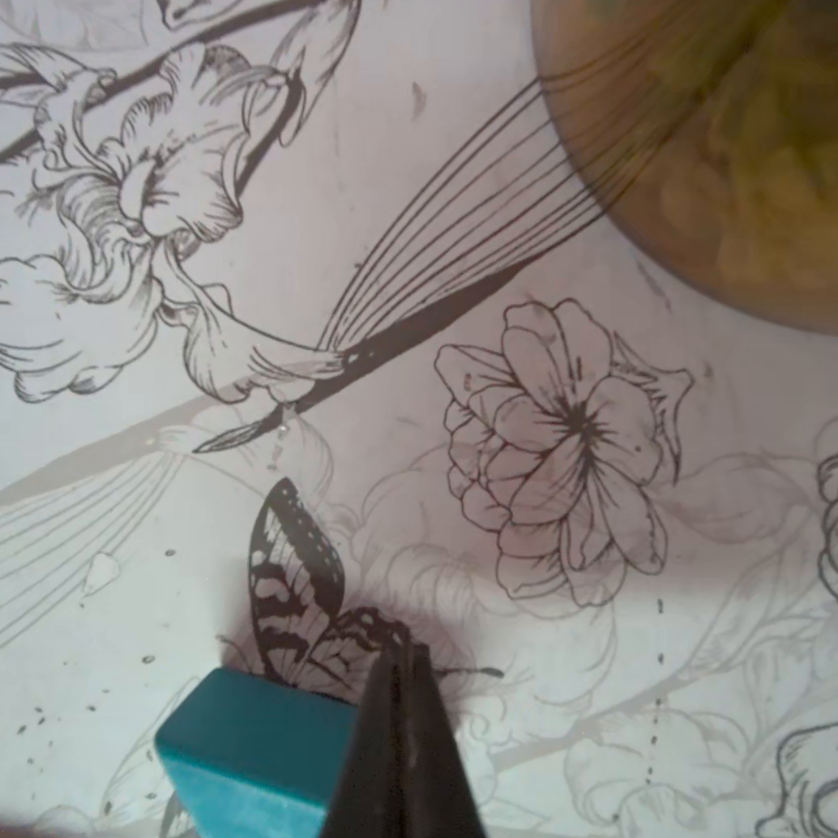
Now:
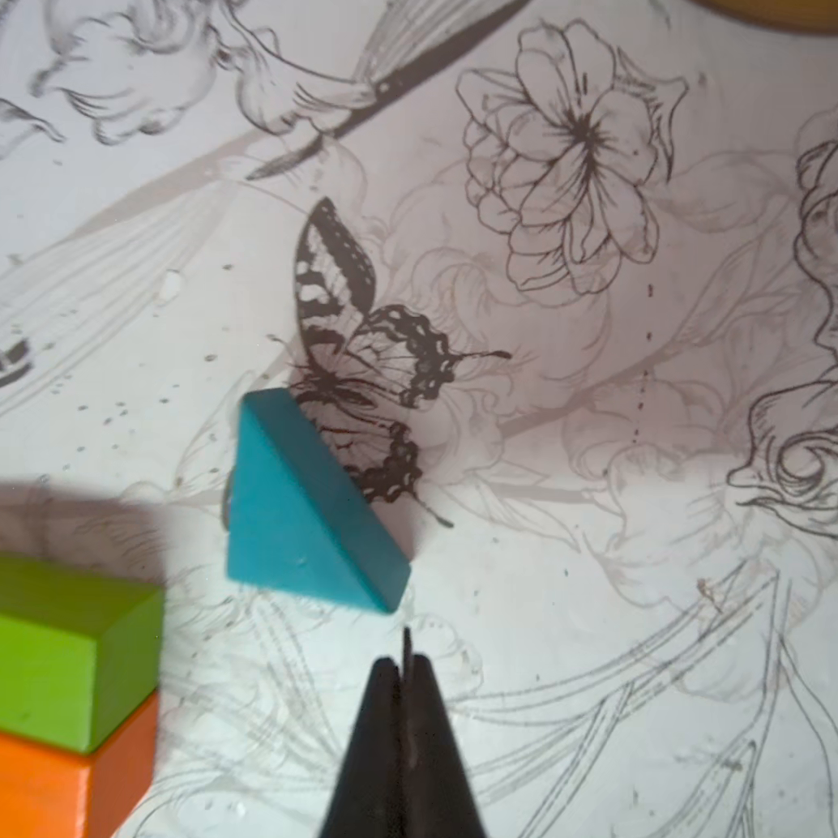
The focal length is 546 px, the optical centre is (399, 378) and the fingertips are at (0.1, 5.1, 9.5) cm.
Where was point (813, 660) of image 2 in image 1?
out of view
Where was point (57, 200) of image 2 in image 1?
out of view
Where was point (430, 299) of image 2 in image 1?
[408, 603]
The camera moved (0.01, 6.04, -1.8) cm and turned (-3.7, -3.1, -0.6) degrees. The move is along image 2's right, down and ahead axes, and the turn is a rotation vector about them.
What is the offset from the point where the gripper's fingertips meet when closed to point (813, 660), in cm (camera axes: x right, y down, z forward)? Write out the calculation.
In image 1: out of view, so can't triangulate
Depth by eye ≈ 13.5 cm
Right of the camera ≈ 10.2 cm
Down from the camera ≈ 6.5 cm
Offset = (right, down, depth) - fingertips = (10.2, 6.5, 13.5) - (0.1, 5.1, 9.5) = (10.1, 1.4, 4.0) cm
Between the fingers? no
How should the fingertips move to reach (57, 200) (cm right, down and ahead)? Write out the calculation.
In image 1: out of view, so can't triangulate
Depth by eye ≈ 16.6 cm
Right of the camera ≈ -10.4 cm
Down from the camera ≈ -5.0 cm
Offset = (right, down, depth) - fingertips = (-10.4, -5.0, 16.6) - (0.1, 5.1, 9.5) = (-10.5, -10.1, 7.1) cm
Between the fingers? no
